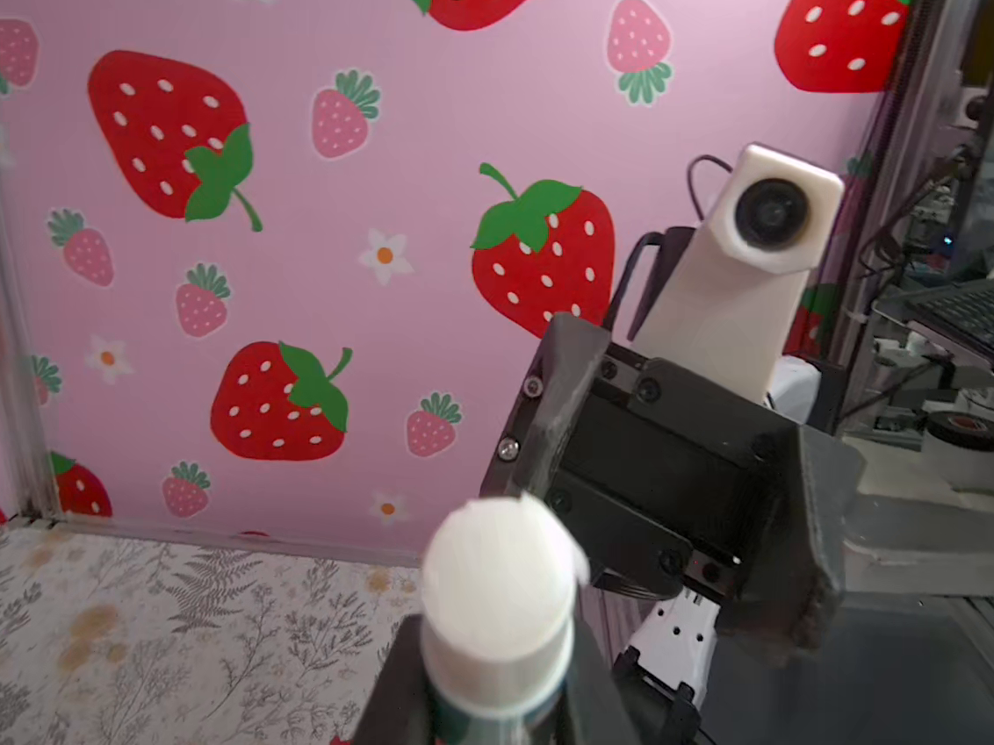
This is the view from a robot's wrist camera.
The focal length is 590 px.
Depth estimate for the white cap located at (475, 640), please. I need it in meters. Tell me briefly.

The range from the camera to the white cap located at (475, 640) is 0.062 m.

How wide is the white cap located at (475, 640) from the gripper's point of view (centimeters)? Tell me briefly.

In reality, the white cap located at (475, 640) is 1.6 cm wide.

